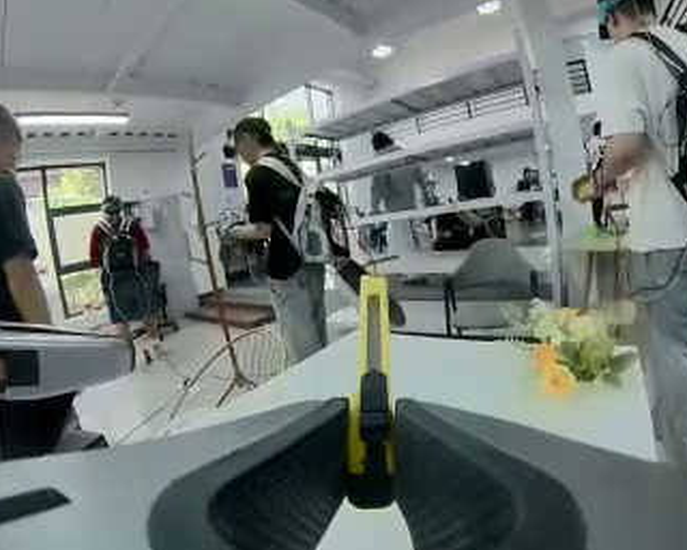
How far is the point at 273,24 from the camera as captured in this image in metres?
2.463

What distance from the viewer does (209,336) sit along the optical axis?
3.752 m

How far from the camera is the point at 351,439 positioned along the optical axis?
0.103 m

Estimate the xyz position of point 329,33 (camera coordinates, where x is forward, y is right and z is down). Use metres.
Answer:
(2.736, -0.186, -2.371)

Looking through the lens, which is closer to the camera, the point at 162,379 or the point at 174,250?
the point at 162,379

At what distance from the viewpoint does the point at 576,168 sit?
1.743m

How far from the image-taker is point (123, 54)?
2.327 meters

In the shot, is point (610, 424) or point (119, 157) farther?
point (119, 157)

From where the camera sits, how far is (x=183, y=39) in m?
2.400

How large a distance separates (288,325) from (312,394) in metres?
1.118

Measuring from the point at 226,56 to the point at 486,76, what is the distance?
2577 mm

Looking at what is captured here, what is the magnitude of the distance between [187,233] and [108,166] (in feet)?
5.293

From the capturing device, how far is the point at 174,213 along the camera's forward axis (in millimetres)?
4769

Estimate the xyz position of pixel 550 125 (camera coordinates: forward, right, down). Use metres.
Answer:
(1.779, 1.371, -0.991)

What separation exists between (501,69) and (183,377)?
3390 millimetres

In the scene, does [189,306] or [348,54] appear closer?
[348,54]

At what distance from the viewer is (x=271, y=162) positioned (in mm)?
1446

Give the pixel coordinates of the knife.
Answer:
[372, 383]
